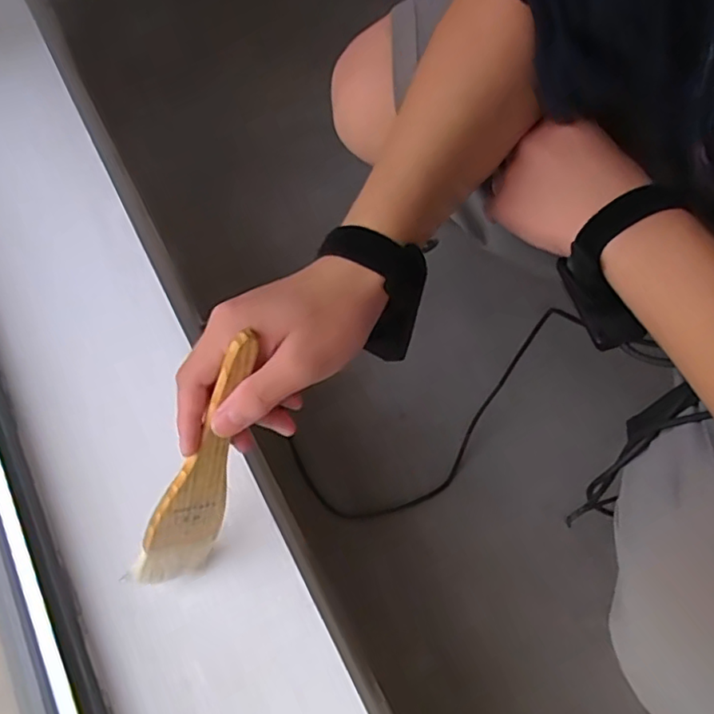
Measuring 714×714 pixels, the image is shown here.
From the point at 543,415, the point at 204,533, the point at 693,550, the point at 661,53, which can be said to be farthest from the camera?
the point at 543,415

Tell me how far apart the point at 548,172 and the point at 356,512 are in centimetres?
44.4

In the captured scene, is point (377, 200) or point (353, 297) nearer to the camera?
point (353, 297)

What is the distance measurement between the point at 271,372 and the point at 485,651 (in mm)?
456

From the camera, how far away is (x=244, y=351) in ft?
1.003

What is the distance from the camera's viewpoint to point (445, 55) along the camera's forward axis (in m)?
0.356

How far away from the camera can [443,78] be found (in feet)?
1.156

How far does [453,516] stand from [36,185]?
595 mm

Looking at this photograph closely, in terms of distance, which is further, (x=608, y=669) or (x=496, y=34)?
(x=608, y=669)

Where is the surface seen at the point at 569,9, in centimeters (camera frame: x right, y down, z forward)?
(11.5, -18.9, 31.4)

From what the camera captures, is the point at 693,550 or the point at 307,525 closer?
the point at 693,550

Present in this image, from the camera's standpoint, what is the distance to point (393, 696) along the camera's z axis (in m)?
0.581

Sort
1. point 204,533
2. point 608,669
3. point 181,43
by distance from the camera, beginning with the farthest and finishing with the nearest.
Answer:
point 181,43
point 608,669
point 204,533

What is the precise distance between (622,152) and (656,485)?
0.208 m

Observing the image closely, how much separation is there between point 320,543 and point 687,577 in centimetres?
41.0

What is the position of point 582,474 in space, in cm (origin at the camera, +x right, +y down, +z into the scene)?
(25.8, 13.5, 66.2)

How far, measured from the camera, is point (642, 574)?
0.337 m

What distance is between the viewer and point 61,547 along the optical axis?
0.721m

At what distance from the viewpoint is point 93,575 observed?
2.391 ft

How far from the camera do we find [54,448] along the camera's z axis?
0.742 metres

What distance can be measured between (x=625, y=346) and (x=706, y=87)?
15.5 centimetres

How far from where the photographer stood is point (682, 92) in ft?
0.988

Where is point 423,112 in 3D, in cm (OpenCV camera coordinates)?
(4.1, -15.1, 35.7)
